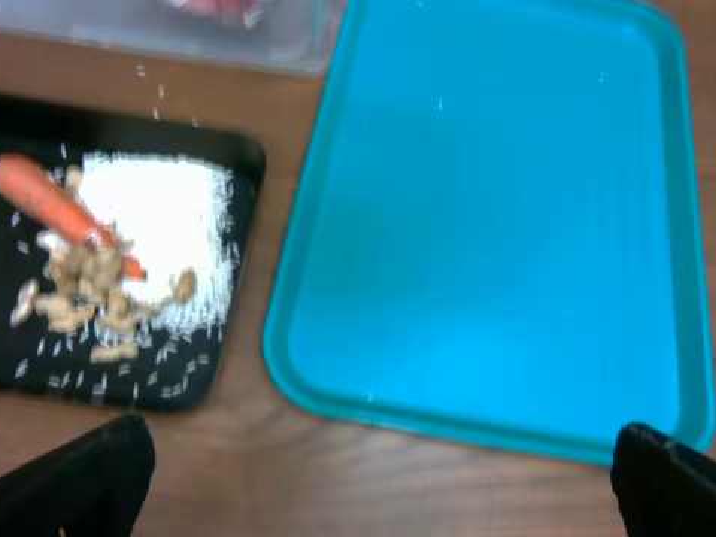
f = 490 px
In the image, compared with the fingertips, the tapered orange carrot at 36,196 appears higher.
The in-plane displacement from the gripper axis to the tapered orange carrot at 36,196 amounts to 22.2cm left and 2.1cm down.
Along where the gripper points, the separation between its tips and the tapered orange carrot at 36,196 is 22.5cm.
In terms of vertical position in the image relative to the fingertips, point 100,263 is further up.
